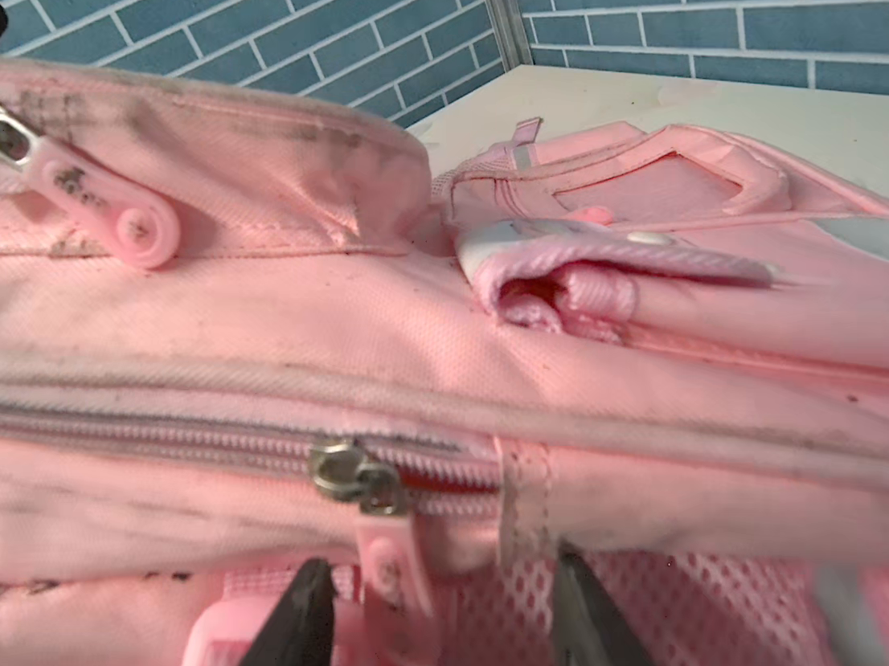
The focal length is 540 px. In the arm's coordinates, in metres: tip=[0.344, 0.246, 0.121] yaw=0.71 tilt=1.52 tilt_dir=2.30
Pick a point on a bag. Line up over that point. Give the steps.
Bag: at (159, 335)
Where the gripper would land: (427, 586)
Offset right in the image ≈ -0.038 m
Offset up in the image ≈ 0.028 m
Image right, in the arm's axes = (cos(yaw), sin(yaw)) = (cos(0.71), sin(0.71)) = (0.758, 0.652)
Image up, in the arm's axes = (-sin(yaw), cos(yaw)) = (-0.652, 0.758)
Move = offset right × image right + offset up × image up = -0.038 × (0.758, 0.652) + 0.028 × (-0.652, 0.758) = (-0.047, -0.004) m
Goal = tip + move = (0.344, 0.246) + (-0.047, -0.004) = (0.297, 0.242) m
Distance to move = √((-0.047)² + (-0.004)²) = 0.047 m
Lined up already (within 0.02 m)? 0.047 ≥ 0.02, so no
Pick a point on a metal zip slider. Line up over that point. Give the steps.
Metal zip slider: at (127, 218)
Where the gripper would land: (427, 586)
Offset right in the image ≈ -0.042 m
Offset up in the image ≈ 0.046 m
Image right, in the arm's axes = (cos(yaw), sin(yaw)) = (cos(0.71), sin(0.71)) = (0.758, 0.652)
Image up, in the arm's axes = (-sin(yaw), cos(yaw)) = (-0.652, 0.758)
Move = offset right × image right + offset up × image up = -0.042 × (0.758, 0.652) + 0.046 × (-0.652, 0.758) = (-0.062, 0.007) m
Goal = tip + move = (0.344, 0.246) + (-0.062, 0.007) = (0.282, 0.253) m
Distance to move = √((-0.062)² + 0.007²) = 0.062 m
Lined up already (within 0.02 m)? 0.062 ≥ 0.02, so no
